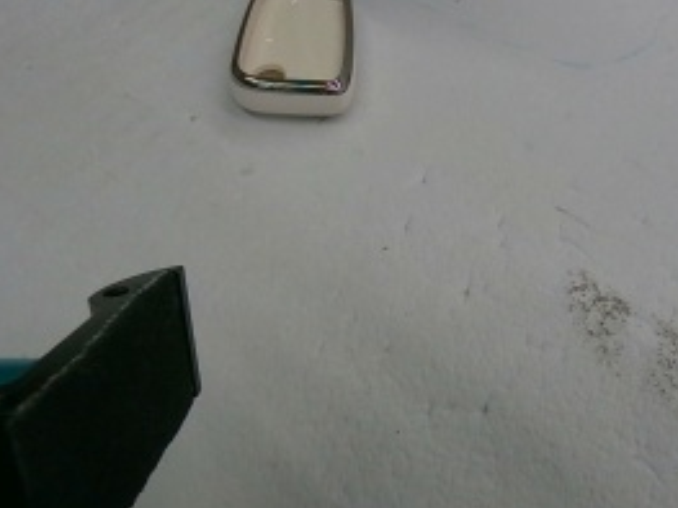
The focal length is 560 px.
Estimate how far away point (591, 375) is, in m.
0.144
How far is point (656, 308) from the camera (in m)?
0.156
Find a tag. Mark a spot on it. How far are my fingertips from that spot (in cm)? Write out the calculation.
Where the fingertips would meet: pixel (442, 308), depth ≈ 11.2 cm
Tag: pixel (292, 45), depth ≈ 19.4 cm
Ahead = object depth - fingertip depth = 19.4 - 11.2 = 8.2 cm
Right of the fingertips ≈ -4.5 cm
Down from the fingertips ≈ -8.5 cm
Total distance = sqrt(ahead^2 + right^2 + down^2) = sqrt(8.2^2 + (-4.5)^2 + (-8.5)^2) = 12.6 cm
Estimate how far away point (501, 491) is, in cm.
12.8
